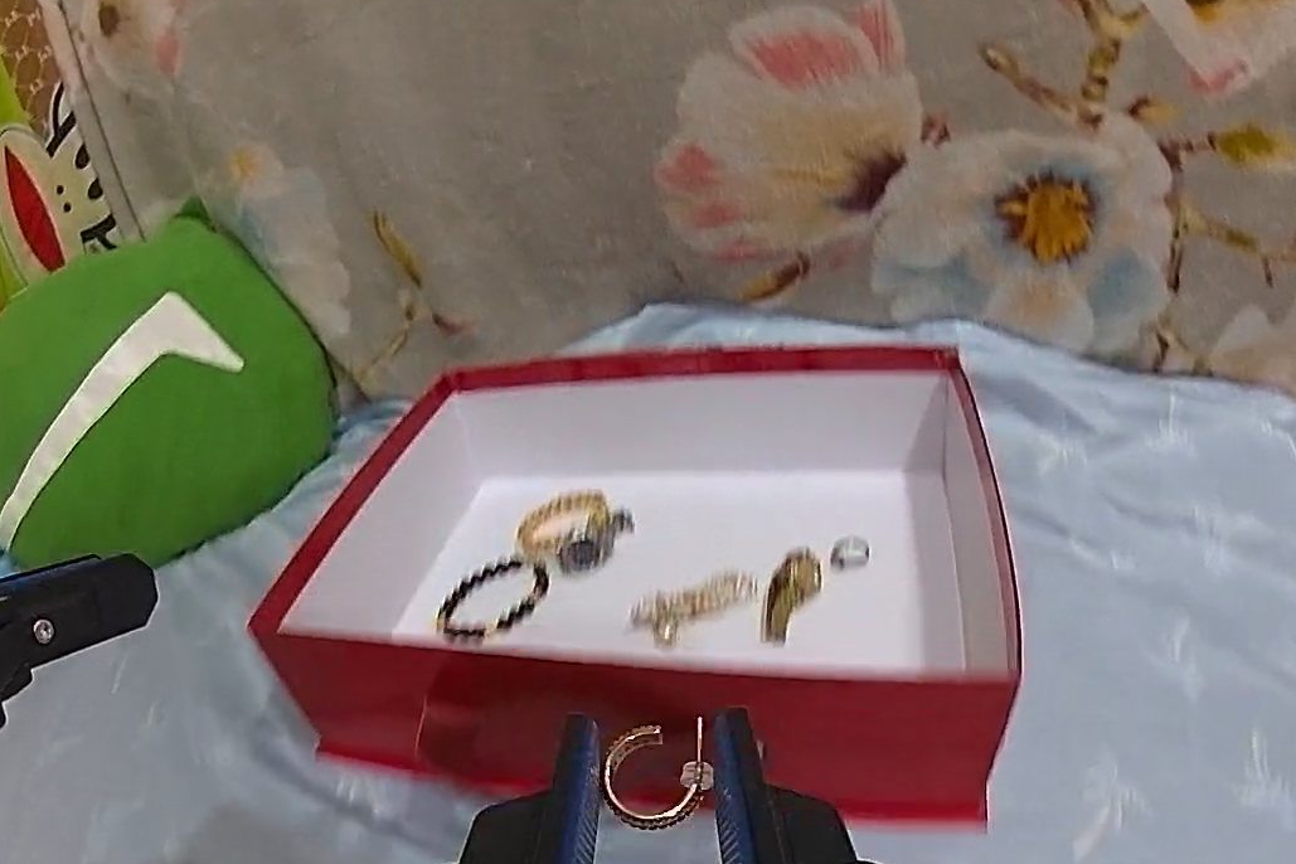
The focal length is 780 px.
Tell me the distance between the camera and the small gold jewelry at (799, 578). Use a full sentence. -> The depth at the small gold jewelry at (799, 578) is 40.8 centimetres.
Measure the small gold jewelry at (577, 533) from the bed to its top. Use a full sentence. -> The small gold jewelry at (577, 533) stands 2.6 centimetres high.
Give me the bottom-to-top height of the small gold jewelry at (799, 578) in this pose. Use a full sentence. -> As it sits, the small gold jewelry at (799, 578) is 2.1 centimetres tall.
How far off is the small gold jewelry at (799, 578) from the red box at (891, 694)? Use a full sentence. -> The actual distance between the red box at (891, 694) and the small gold jewelry at (799, 578) is close to 15.8 centimetres.
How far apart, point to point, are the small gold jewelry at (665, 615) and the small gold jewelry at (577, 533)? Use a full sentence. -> The small gold jewelry at (665, 615) and the small gold jewelry at (577, 533) sit about 8.2 centimetres from each other.
